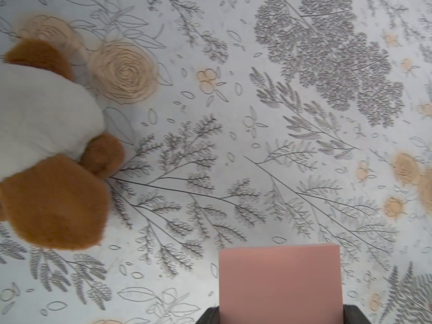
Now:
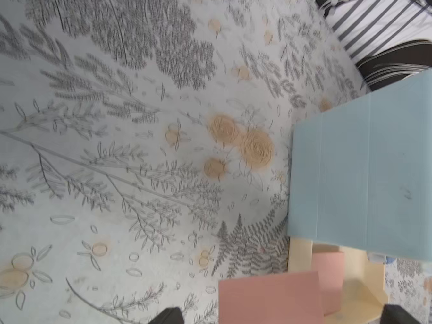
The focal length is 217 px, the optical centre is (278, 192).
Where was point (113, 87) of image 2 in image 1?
[325, 127]
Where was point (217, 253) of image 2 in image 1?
[386, 299]
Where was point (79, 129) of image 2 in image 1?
[299, 163]
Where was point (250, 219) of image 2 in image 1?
[420, 269]
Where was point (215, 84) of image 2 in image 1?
[402, 122]
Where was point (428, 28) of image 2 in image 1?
out of view
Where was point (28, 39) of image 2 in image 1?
[280, 92]
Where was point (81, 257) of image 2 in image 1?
hidden
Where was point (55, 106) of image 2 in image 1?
[287, 144]
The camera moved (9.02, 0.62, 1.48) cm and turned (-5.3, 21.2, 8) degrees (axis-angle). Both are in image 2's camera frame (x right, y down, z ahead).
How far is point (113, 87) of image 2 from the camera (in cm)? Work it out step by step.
Same point in image 1: (325, 127)
Lens distortion: small, but non-square pixels can throw off triangulation
Estimated depth ≈ 16.7 cm
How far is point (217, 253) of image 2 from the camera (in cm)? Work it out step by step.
Same point in image 1: (386, 299)
Lens distortion: small, but non-square pixels can throw off triangulation
Estimated depth ≈ 21.4 cm
